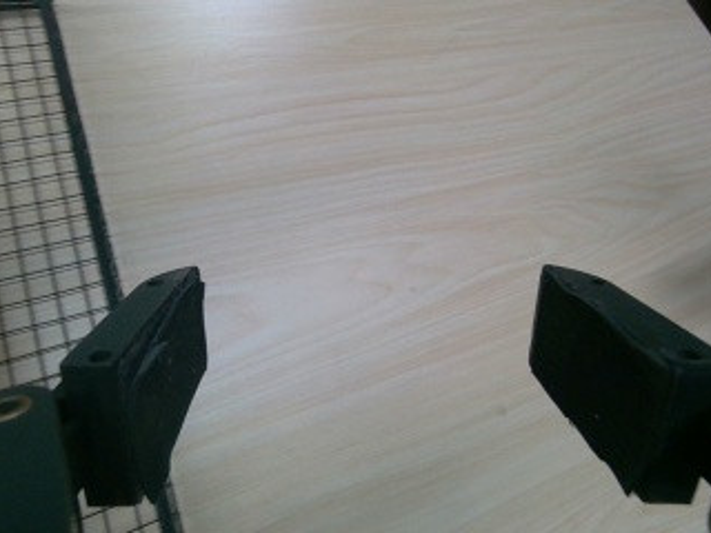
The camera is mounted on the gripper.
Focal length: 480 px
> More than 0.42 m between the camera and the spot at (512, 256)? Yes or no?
No
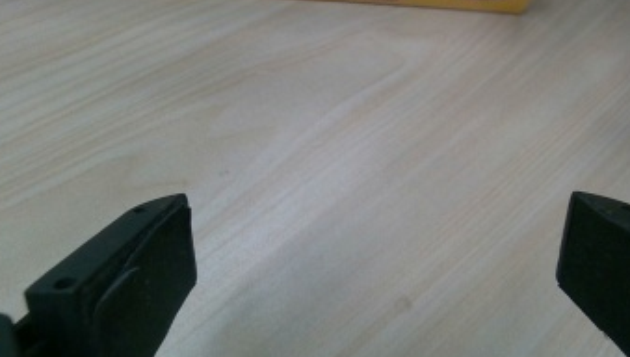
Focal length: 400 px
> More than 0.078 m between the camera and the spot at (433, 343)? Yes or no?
Yes
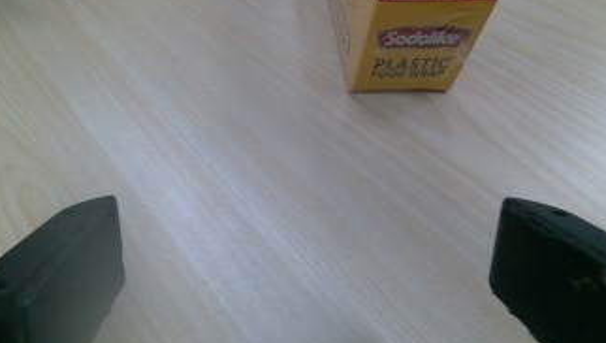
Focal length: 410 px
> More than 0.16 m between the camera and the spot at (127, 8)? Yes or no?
Yes
